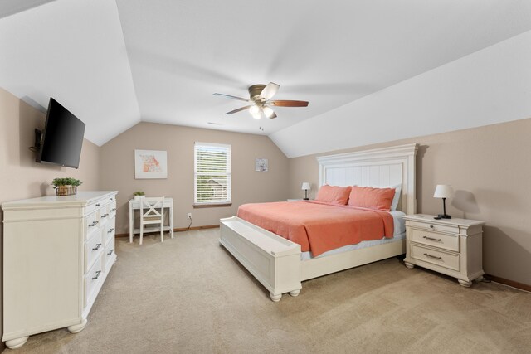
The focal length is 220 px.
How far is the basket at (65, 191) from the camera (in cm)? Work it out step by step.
Opposite edges: (55, 191), (77, 189)
True span ~ 21.0 cm
Apparent span = sqrt((77 - 55)**2 + (191 - 189)**2) = 22 px
Distance from the camera = focal length * true span / apparent span = 220 * 21.0 / 22 = 210.0 cm
